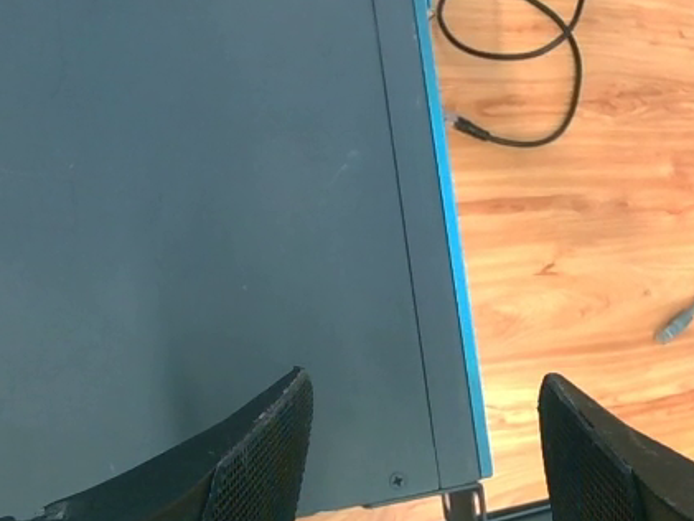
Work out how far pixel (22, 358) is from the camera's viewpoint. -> It's roughly 194mm from the lens.
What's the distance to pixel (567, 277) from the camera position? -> About 585mm.
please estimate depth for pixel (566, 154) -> The camera is 607mm from pixel (566, 154).
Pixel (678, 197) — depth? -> Pixel (678, 197) sits about 625mm away.
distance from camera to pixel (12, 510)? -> Depth: 186mm.
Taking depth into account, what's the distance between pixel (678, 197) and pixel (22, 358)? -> It comes to 617mm.
